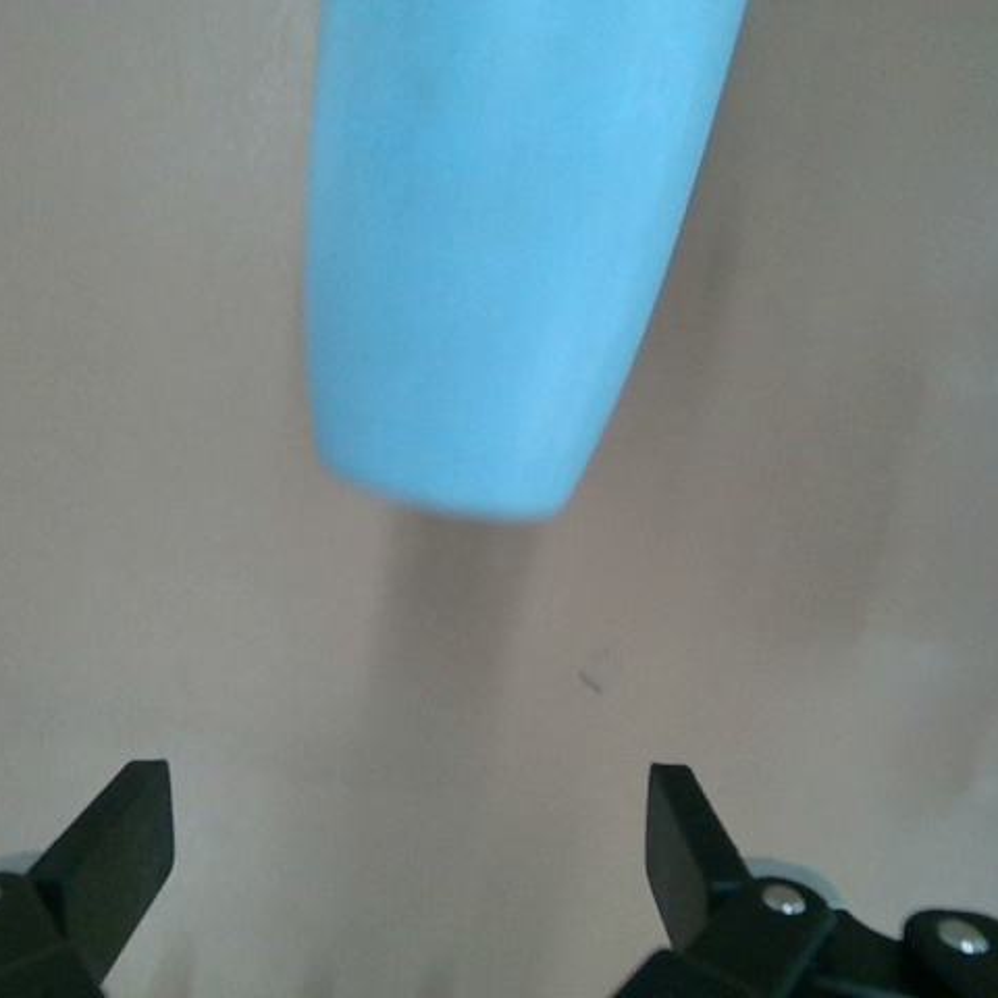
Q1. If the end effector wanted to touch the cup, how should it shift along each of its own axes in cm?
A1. 2.1 right, then 11.9 up, then 3.1 forward

